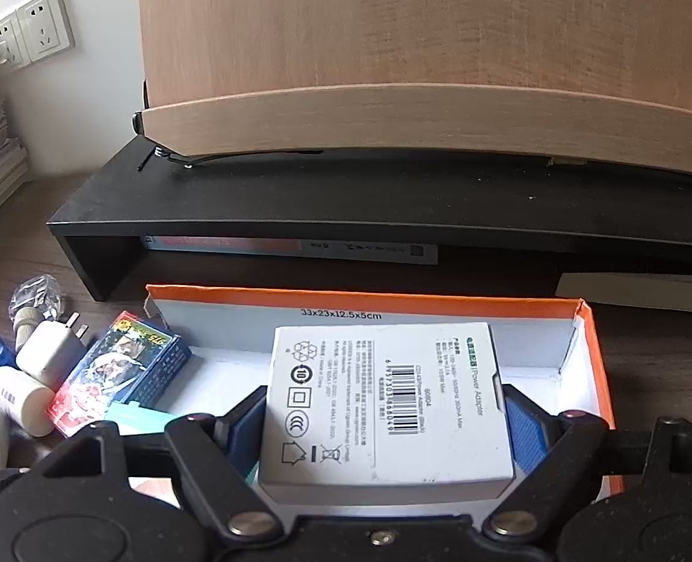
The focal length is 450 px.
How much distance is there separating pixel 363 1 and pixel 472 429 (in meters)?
0.21

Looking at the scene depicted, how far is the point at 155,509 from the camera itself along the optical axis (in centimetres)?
5.7

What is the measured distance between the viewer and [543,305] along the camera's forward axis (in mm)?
188

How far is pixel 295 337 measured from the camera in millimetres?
139

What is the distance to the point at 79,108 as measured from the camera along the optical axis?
0.45 metres

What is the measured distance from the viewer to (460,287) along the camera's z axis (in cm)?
26.7

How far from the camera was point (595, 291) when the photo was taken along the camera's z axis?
22.7 centimetres

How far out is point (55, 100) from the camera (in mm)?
450

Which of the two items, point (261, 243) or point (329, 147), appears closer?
point (329, 147)

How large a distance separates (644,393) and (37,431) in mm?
348

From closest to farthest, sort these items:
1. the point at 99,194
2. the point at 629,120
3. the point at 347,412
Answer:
the point at 347,412
the point at 629,120
the point at 99,194

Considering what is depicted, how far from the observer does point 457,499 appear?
0.11 meters

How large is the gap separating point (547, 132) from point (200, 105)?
0.651 ft

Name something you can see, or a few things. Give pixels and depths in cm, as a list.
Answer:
- white power adapter box (387, 405): 12.1 cm

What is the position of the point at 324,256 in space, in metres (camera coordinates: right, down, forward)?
(-0.015, -0.016, 0.302)

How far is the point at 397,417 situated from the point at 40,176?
658 millimetres

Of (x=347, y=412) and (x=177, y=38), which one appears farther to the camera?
(x=177, y=38)

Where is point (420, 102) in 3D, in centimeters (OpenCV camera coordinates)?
(3.8, -9.3, 21.7)
